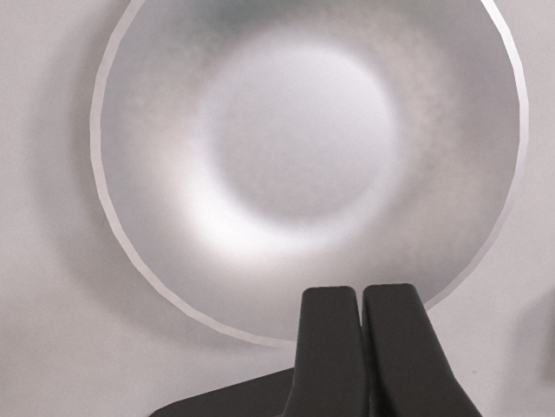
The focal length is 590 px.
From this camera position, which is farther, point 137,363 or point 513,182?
point 137,363

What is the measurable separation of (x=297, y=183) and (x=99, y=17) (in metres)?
0.087

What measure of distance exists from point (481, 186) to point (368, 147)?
1.66 inches

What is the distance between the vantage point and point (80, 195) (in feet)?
0.704

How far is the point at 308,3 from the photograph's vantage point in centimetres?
19.8

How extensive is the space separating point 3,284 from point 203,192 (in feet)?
0.264

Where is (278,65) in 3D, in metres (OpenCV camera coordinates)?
(0.001, -0.049, 0.205)

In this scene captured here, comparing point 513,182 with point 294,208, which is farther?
point 294,208

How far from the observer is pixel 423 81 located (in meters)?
0.208

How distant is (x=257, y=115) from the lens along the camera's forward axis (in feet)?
0.686

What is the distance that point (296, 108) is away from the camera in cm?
21.0

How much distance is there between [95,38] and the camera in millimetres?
202

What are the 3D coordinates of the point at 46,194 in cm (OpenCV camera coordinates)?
(-8.1, -0.5, 21.3)

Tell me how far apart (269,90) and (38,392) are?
0.144m

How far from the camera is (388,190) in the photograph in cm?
22.1

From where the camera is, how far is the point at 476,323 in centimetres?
24.4

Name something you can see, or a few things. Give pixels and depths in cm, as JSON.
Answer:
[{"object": "bowl", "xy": [306, 149], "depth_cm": 21.4}]
